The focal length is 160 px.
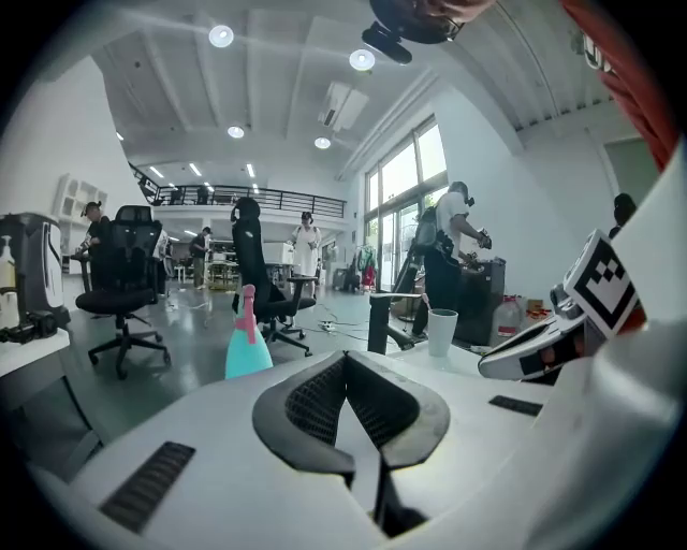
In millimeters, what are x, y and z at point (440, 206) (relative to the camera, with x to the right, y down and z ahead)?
(780, -534, 1151)

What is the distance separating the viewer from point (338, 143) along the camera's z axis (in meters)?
5.36

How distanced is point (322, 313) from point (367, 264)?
2768 mm

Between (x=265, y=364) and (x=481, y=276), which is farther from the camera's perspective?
(x=481, y=276)

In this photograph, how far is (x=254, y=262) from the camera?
3.219 ft

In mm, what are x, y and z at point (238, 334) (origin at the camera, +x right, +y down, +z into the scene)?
(-165, 97, 221)

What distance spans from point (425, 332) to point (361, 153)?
6.16m

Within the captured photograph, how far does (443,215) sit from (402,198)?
3536mm

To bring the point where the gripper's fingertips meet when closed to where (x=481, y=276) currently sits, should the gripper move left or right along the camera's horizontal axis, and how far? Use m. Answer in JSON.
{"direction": "right", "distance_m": 1.507}

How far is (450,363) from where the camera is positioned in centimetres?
36.5

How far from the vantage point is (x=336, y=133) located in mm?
4786

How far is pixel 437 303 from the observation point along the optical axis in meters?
1.27

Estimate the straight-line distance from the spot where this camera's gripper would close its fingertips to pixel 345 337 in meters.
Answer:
1.73

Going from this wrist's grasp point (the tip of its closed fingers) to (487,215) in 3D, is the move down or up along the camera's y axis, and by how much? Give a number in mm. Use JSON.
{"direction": "up", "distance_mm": 931}

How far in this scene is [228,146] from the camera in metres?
4.58

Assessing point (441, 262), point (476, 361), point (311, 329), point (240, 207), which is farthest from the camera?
point (311, 329)

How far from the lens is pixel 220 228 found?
18.287 ft

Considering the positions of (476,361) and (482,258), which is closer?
(476,361)

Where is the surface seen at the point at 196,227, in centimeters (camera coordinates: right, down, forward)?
(-596.0, -185.0, 514.3)

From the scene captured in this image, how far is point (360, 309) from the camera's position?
306.1 centimetres

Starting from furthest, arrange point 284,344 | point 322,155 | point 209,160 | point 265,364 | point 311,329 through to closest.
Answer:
1. point 322,155
2. point 209,160
3. point 311,329
4. point 284,344
5. point 265,364

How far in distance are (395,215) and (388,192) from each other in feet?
3.17

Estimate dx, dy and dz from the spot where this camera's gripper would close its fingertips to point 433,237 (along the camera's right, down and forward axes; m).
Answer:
(0.675, -0.321, 1.036)

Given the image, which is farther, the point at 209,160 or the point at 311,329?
the point at 209,160

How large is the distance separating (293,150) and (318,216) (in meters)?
3.04

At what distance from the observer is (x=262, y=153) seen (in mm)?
5222

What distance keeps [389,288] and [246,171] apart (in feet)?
22.37
